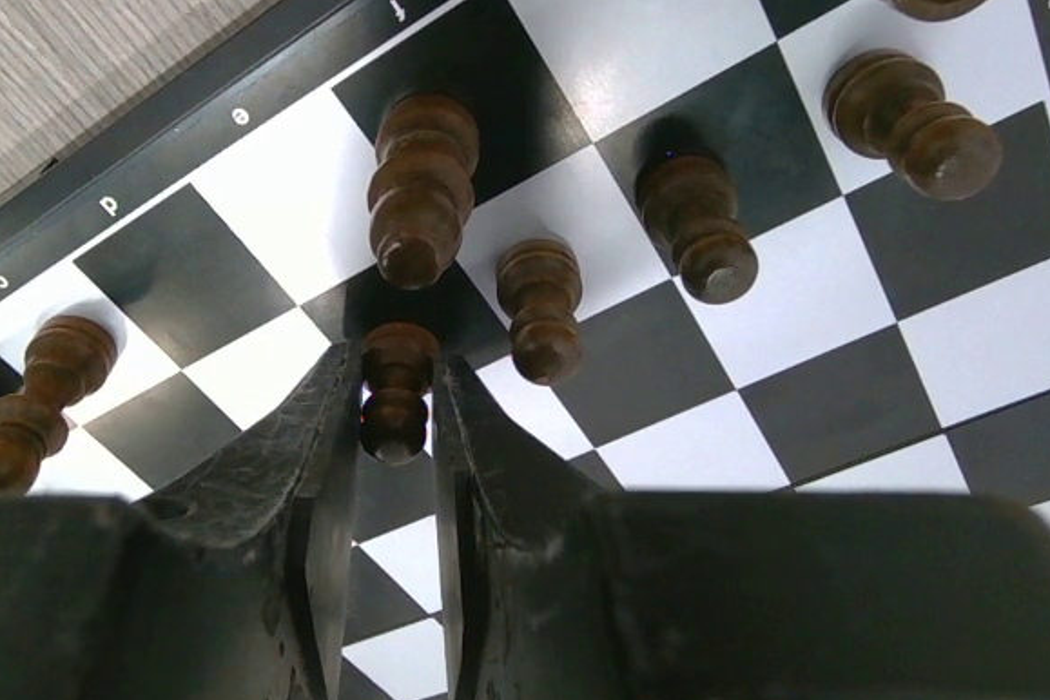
Out of the board at pixel 934,359 and the dark pawn at pixel 893,118, which one is the farther away?
Answer:
The board sits farther back.
What's your best estimate of how long the dark pawn at pixel 893,118 is (cm)?
Answer:
2.8 centimeters.
